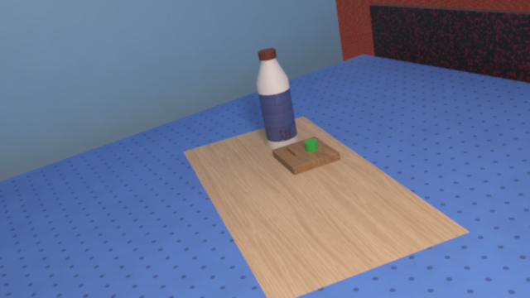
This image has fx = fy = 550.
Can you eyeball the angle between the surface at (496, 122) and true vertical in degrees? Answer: 90 degrees
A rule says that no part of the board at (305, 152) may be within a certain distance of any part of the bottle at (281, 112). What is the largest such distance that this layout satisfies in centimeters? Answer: 1.4cm
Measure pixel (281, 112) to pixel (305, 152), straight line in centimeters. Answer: 8.6cm
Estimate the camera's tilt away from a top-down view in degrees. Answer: 67 degrees
